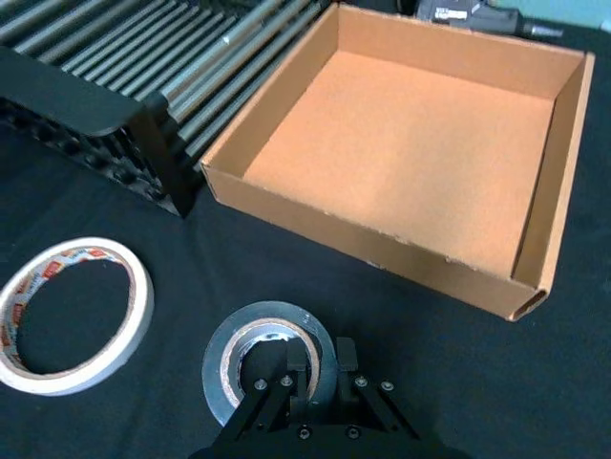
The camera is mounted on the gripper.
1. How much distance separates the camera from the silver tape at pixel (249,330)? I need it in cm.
18.7
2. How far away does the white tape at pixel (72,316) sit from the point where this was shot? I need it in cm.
22.4
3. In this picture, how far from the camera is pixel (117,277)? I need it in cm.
23.6
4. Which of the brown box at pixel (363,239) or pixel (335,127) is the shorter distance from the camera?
brown box at pixel (363,239)
